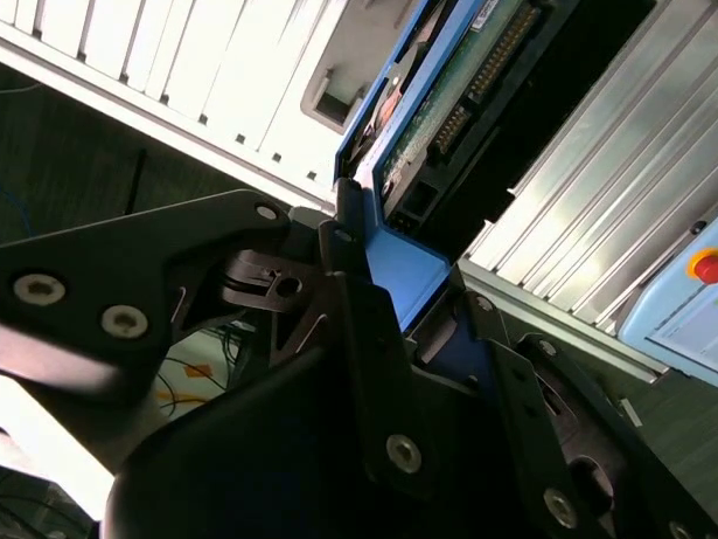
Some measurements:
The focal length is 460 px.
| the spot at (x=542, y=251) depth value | 0.530 m |
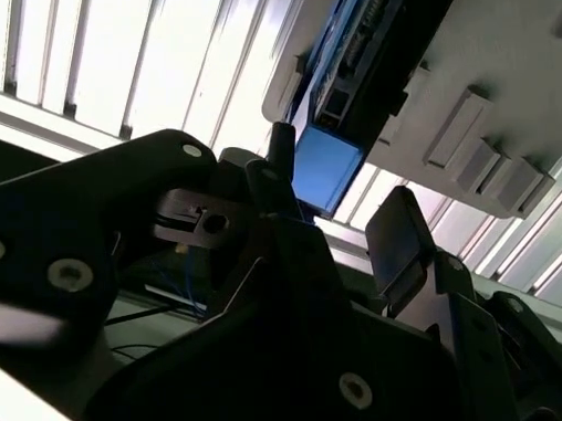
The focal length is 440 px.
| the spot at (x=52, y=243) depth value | 0.070 m |
